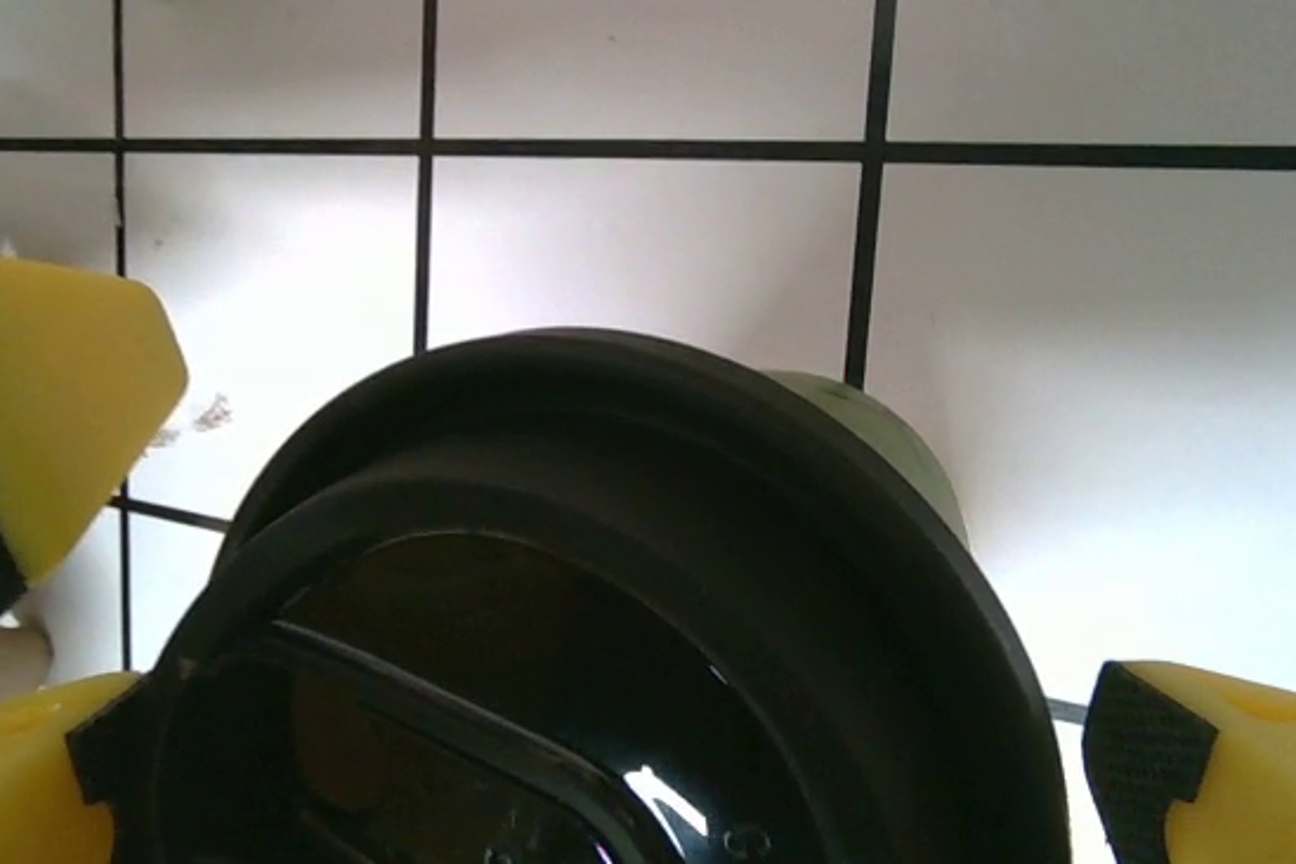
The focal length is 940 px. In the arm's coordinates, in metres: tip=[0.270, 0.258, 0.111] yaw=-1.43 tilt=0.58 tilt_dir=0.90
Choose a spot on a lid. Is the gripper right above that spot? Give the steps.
Lid: at (636, 579)
Where the gripper would land: (631, 717)
Gap right in the picture: about 0.010 m
Gap up in the picture: about 0.020 m
Picture right, in the arm's axes = (cos(yaw), sin(yaw)) = (cos(-1.43), sin(-1.43)) = (0.140, -0.990)
Picture up, in the arm's axes = (-sin(yaw), cos(yaw)) = (0.990, 0.140)
Move = gap right * picture right + gap up * picture up = 0.010 * (0.140, -0.990) + 0.020 * (0.990, 0.140) = (0.021, -0.007) m
Goal = tip + move = (0.270, 0.258) + (0.021, -0.007) = (0.291, 0.251) m
Distance to move = sqrt(0.021^2 + (-0.007)^2) = 0.022 m
Lined up (within 0.02 m)? 0.022 >= 0.02, so no
